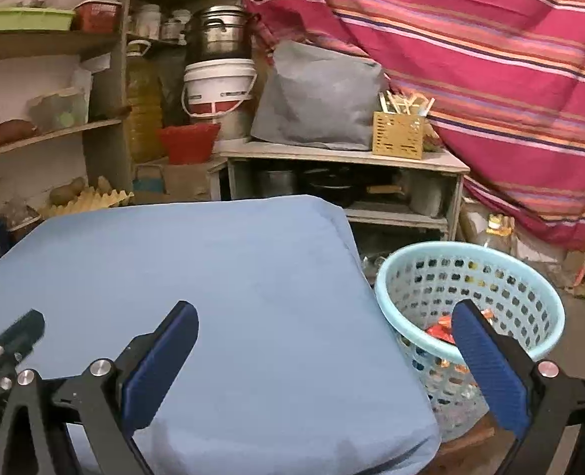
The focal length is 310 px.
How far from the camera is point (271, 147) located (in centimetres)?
102.4

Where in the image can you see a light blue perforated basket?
[473, 293]

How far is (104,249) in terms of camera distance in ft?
1.57

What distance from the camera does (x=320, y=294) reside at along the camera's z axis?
1.183 feet

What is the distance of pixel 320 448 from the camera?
0.19m

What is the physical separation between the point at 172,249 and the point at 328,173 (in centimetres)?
68.5

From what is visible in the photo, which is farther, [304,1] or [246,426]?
[304,1]

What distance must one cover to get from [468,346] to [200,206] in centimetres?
62.8

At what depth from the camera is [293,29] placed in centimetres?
109.8

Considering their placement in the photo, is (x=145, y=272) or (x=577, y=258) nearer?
(x=145, y=272)

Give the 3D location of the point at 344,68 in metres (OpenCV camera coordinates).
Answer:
(0.154, -0.524, 0.849)

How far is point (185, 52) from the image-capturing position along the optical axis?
1.06 m

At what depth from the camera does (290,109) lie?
987 millimetres

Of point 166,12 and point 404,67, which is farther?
point 166,12

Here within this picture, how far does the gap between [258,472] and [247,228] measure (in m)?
0.42

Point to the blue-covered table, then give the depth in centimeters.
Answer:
(221,299), 36.0 centimeters

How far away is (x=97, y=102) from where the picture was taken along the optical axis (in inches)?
34.07

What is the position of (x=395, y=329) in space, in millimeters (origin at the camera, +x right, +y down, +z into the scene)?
(109, 101, 309)

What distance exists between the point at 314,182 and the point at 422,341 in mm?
808
